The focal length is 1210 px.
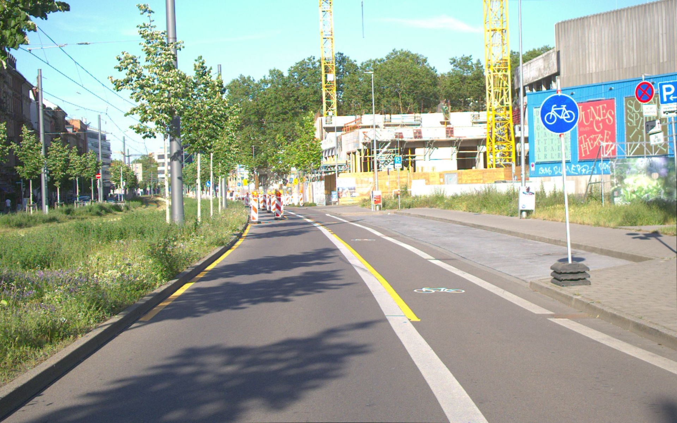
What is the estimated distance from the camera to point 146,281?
667 inches

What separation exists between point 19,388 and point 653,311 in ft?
25.9

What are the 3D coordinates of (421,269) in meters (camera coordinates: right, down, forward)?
(1.64, 1.18, 23.06)

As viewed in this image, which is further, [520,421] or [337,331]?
[337,331]

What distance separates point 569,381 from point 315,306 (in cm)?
649

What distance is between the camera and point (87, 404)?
8603 mm

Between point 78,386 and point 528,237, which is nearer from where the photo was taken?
point 78,386

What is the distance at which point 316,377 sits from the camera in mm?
9867

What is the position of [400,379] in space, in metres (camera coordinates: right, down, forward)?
(0.51, 1.35, 9.52)

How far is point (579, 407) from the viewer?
845 centimetres

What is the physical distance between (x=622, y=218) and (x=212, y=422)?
29840 millimetres

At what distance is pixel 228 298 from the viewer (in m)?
17.0

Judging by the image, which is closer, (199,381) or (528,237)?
(199,381)

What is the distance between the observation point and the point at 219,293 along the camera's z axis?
1761 cm

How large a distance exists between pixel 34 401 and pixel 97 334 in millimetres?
2923

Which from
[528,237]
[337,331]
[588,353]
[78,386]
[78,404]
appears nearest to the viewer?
[78,404]

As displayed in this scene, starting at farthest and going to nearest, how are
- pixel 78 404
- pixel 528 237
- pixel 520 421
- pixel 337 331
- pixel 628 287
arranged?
pixel 528 237
pixel 628 287
pixel 337 331
pixel 78 404
pixel 520 421

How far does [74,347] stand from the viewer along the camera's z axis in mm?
10838

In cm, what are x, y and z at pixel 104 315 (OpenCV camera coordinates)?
(-254, 117, 1320)

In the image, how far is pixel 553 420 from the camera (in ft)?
26.4

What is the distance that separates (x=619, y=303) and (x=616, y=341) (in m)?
2.77

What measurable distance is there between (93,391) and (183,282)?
972cm

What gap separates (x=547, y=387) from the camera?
365 inches
